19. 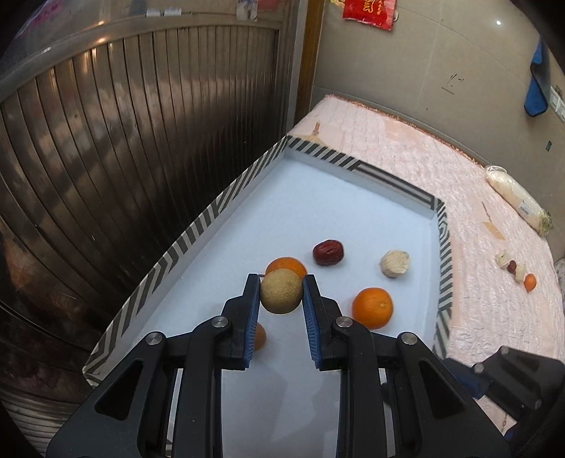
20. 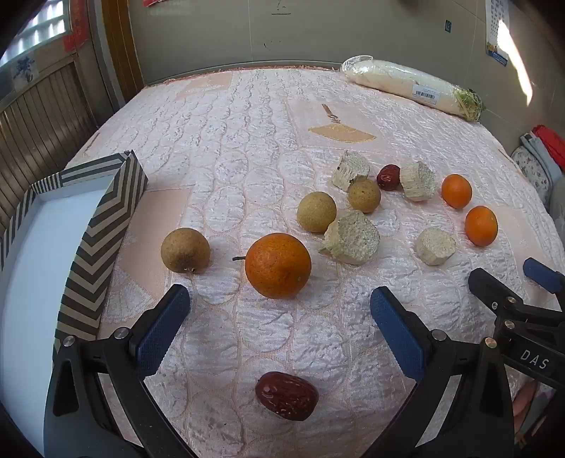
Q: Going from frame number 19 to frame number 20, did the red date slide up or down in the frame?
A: down
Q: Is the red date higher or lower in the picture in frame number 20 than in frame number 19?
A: lower
